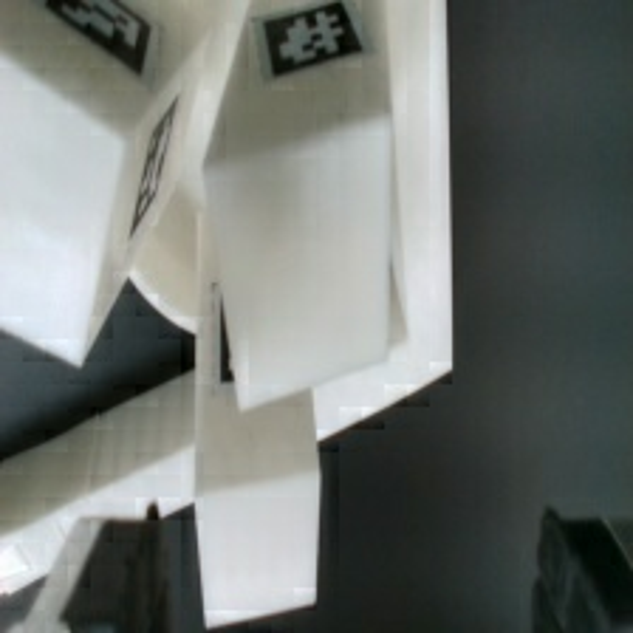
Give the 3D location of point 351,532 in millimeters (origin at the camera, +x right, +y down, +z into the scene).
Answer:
(20, 81, 291)

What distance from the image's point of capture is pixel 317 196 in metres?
0.09

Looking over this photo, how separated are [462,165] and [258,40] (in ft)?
0.43

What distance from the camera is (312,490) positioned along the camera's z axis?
0.429 ft

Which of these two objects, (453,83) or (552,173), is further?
(552,173)

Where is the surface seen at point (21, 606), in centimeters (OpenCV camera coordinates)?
(-17.9, 9.9, 26.5)

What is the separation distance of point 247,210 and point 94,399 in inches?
6.83

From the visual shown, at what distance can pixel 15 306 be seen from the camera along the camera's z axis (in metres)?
0.10

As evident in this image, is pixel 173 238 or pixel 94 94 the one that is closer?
pixel 94 94

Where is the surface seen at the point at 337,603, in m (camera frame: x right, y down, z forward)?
(0.012, 0.116, 0.315)

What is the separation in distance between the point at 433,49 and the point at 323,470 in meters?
0.16

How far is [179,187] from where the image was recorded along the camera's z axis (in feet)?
0.59

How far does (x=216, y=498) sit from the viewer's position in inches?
4.93

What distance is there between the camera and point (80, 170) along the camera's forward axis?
87mm

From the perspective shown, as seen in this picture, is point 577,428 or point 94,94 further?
point 577,428

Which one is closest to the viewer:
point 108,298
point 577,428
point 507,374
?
point 108,298

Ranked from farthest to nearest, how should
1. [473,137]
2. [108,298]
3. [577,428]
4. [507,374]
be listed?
[577,428] → [507,374] → [473,137] → [108,298]

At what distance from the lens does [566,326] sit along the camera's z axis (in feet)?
0.85

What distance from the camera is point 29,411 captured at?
21.9cm

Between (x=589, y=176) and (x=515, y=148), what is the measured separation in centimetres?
4.4

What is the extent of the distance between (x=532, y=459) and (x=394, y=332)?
146 mm

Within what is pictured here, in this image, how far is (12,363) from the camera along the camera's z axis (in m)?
0.21

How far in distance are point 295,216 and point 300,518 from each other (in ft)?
0.22
